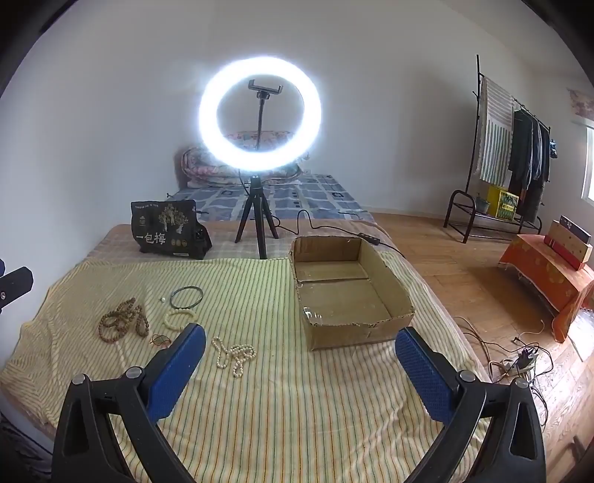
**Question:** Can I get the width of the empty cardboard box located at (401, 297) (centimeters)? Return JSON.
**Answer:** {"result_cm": 19}

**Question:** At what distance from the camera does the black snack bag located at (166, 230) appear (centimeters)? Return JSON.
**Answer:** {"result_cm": 51}

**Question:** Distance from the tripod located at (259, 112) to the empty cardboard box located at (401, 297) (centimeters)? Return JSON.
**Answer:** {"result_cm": 46}

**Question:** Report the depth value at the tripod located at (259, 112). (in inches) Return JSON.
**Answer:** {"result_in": 16}

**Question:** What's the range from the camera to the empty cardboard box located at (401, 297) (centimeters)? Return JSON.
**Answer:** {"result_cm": 35}

